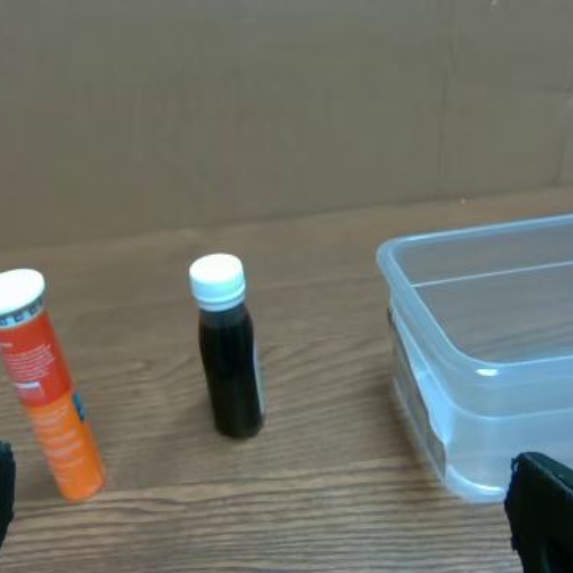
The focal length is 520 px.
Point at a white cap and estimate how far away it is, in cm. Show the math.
Pixel: (217, 269)
Opposite edges: (191, 286), (244, 277)
Apparent size = √((244 − 191)² + (286 − 277)²) = 54 px
True size ≈ 2.9 cm
Depth = focal length × true size / apparent size = 520 × 2.9 / 54 = 27.9 cm
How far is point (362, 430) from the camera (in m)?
0.316
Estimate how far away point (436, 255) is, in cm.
31.5
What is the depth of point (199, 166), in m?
0.589
